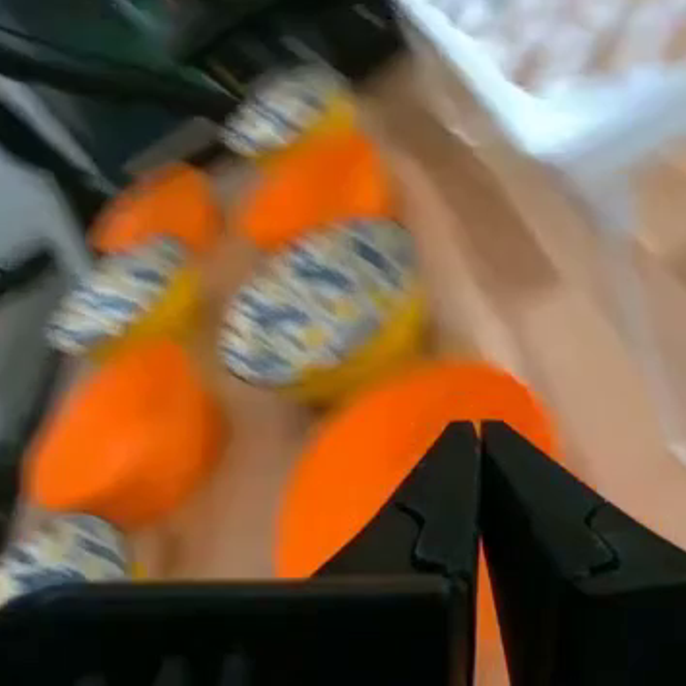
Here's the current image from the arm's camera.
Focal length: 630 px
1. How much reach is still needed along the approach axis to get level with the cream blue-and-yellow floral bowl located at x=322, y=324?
26.8 centimetres.
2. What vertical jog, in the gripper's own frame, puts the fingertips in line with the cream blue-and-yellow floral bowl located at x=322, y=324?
Down 7.2 centimetres.
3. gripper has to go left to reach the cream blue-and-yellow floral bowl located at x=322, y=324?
Yes.
